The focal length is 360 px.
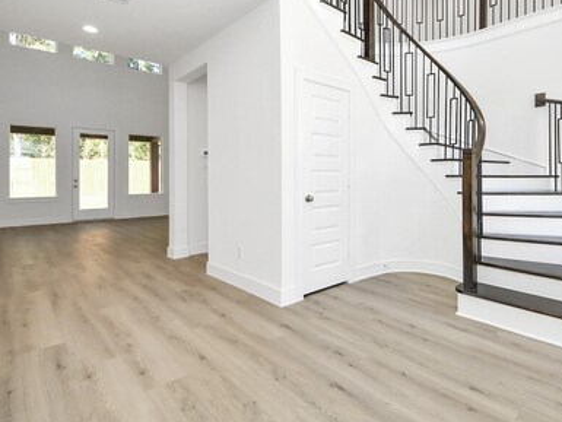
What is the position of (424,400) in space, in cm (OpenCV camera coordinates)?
(76, 97, 183)

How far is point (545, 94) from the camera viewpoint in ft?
11.7

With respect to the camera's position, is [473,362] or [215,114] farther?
[215,114]

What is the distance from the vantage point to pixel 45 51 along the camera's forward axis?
9271 millimetres

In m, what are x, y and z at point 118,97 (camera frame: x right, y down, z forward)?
(-4.02, -3.03, 10.07)

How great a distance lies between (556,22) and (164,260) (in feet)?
19.6

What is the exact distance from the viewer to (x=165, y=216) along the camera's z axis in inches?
426

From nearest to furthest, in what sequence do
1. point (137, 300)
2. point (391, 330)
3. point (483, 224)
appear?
point (391, 330) < point (483, 224) < point (137, 300)

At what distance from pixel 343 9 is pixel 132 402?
13.2ft

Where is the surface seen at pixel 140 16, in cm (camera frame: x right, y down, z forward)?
(-137, -200, 382)

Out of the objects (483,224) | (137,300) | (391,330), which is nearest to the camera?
(391,330)

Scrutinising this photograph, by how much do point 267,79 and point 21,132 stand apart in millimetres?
8216

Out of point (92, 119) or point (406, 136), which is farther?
point (92, 119)

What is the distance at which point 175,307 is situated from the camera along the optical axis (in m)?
3.48

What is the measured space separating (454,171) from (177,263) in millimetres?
3700

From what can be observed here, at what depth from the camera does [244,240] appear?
152 inches

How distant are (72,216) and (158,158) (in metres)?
2.48

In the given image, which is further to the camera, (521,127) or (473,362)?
(521,127)

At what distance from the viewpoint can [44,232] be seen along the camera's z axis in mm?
8328

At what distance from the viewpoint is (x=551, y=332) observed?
222 cm

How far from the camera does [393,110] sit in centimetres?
408

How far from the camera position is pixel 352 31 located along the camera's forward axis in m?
4.46

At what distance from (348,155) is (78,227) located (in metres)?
7.43
